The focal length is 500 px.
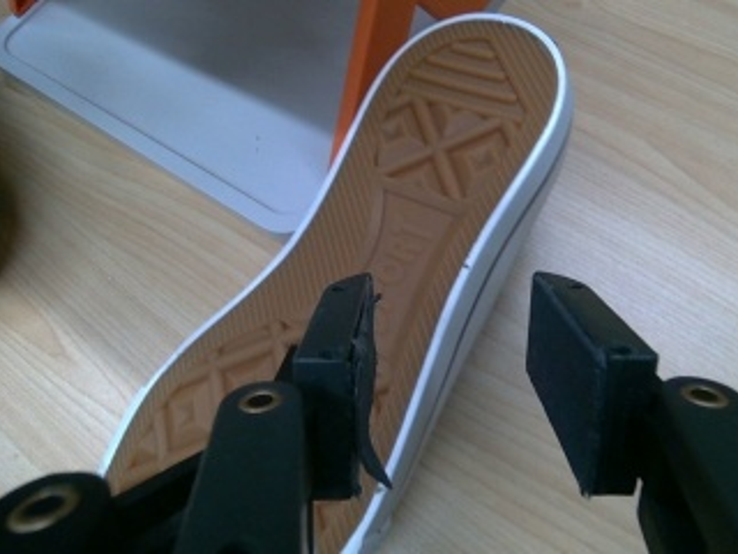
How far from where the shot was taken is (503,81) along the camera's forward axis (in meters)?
0.16

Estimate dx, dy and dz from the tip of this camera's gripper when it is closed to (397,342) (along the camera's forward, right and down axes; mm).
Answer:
(37, -10, 13)

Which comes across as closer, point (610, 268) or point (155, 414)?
point (155, 414)

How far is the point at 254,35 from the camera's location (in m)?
0.28

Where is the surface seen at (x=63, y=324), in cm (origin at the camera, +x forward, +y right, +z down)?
(24.5, -14.2, 2.2)

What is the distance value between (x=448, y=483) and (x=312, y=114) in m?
0.18

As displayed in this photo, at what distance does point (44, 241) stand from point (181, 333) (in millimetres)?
94

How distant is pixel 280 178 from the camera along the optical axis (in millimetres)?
243

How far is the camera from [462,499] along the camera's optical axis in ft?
0.62

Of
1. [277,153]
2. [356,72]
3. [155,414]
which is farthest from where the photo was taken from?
[277,153]

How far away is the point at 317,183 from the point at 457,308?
4.63 inches

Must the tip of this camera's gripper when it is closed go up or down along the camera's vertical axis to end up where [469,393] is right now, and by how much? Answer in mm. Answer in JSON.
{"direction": "down", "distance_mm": 41}

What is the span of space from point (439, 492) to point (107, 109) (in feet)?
0.84

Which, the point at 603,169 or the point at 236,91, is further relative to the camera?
the point at 236,91

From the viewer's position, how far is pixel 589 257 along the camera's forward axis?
21.2 centimetres

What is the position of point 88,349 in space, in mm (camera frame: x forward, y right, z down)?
(239, -127, 33)

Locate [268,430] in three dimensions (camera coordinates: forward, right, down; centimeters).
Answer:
(6.4, -1.2, 1.9)

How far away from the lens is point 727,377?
0.19m

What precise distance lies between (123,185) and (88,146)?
36 mm

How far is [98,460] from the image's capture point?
21.9cm

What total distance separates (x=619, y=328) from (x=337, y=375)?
4.3cm

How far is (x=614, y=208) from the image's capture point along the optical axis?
21.7cm

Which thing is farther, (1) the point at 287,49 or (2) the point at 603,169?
(1) the point at 287,49

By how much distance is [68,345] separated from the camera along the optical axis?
0.24 m

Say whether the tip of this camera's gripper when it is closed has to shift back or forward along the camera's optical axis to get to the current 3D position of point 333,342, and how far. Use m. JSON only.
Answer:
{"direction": "back", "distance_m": 0.035}

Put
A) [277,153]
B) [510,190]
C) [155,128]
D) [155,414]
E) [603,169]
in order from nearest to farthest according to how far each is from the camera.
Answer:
[510,190]
[155,414]
[603,169]
[277,153]
[155,128]

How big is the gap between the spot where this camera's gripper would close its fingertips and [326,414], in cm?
4.7
